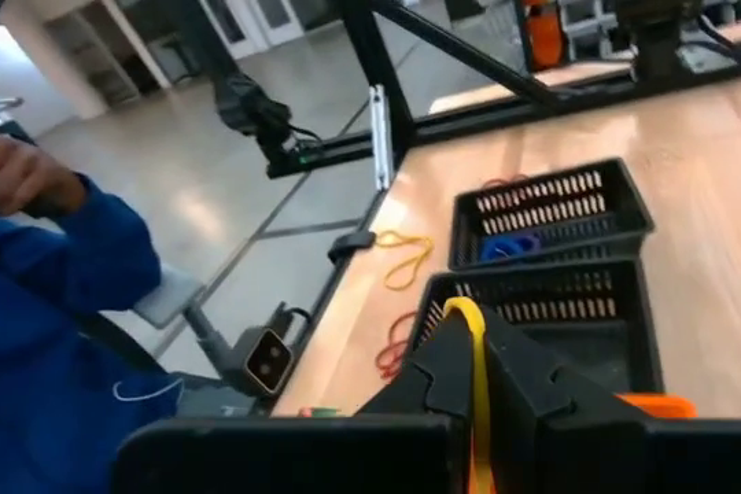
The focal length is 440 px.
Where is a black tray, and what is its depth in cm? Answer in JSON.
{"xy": [578, 207], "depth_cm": 42.1}
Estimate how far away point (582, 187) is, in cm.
41.2
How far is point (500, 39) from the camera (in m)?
2.794
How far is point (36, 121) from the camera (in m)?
4.773
